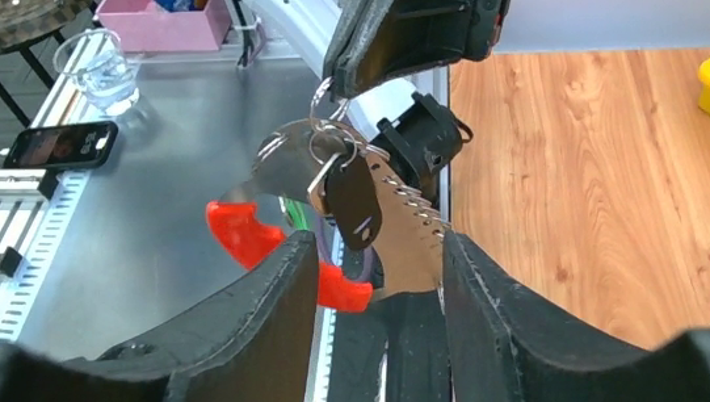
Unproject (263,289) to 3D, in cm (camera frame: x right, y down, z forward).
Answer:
(-1.6, 1.6, 10.3)

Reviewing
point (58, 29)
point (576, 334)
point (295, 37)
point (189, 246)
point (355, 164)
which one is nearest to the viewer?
point (576, 334)

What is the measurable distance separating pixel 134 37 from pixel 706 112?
2.633 ft

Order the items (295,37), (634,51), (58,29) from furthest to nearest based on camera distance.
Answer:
(58,29) > (634,51) > (295,37)

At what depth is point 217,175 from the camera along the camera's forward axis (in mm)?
723

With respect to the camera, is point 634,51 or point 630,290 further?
point 634,51

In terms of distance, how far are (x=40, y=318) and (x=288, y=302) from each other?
0.65 metres

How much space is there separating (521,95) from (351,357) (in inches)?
16.01

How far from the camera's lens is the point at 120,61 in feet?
2.56

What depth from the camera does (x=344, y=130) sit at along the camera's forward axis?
0.680 ft

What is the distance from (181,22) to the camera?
2.705ft

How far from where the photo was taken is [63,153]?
76.2cm

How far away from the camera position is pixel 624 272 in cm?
57.5

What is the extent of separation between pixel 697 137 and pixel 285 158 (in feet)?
2.05

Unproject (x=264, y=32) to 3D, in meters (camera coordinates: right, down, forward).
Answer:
(-0.135, -0.255, 0.847)

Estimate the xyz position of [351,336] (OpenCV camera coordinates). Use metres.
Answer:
(-0.003, 0.136, 0.573)

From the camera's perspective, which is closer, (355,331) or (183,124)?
(355,331)

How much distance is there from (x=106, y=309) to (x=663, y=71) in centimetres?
74.6

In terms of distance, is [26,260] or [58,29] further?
[58,29]

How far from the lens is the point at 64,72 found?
82.7 cm

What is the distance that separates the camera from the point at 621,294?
0.56 m

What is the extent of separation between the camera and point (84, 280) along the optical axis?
0.66m

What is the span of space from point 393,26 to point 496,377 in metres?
0.16
